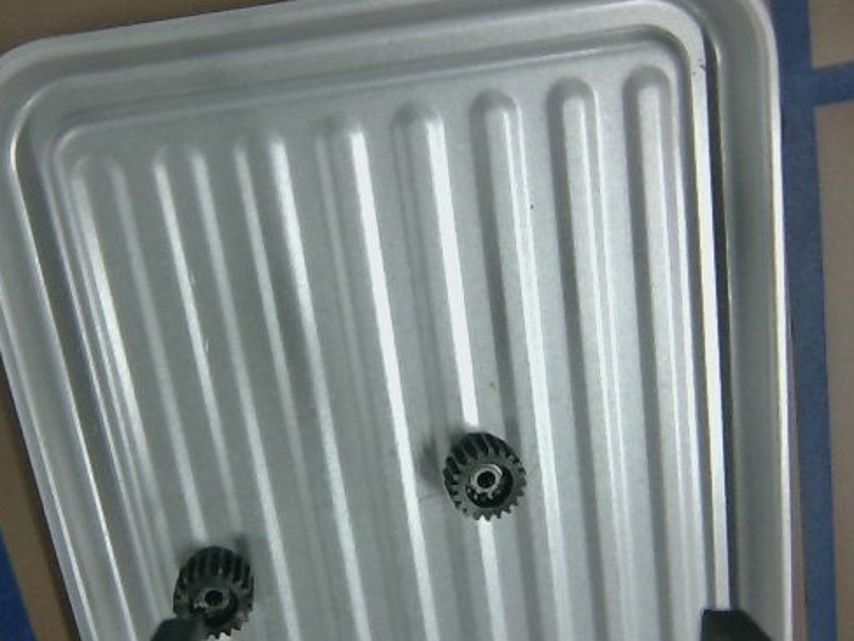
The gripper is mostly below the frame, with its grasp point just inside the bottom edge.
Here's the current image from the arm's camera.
Give the along-axis distance from the fingertip plane to the ribbed metal tray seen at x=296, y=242. Answer in millimetres. Roughly is fine. Tell me briefly.
Answer: Around 60 mm forward.
How far does the hand have to reach forward to get level with the small black toothed bearing gear seen at x=214, y=591 (millimetres)? Roughly is fine. Tell me briefly.
Answer: It's 63 mm.
Operator question: is the ribbed metal tray on the right of the gripper? Yes or no?
Answer: No
Sideways adjustment for the small black toothed bearing gear seen at x=214, y=591 (millimetres)? Roughly is fine. Reply in plain English.
Answer: For the small black toothed bearing gear seen at x=214, y=591: 60 mm to the left.
